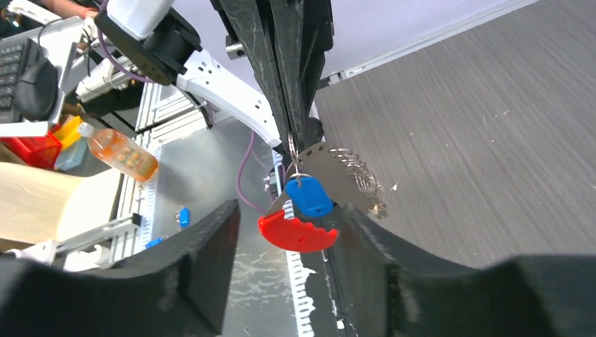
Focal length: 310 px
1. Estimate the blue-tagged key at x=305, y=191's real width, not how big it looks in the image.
about 0.022 m
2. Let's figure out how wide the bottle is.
about 0.081 m
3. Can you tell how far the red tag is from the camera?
about 0.230 m
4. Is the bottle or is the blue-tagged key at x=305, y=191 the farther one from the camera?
the bottle
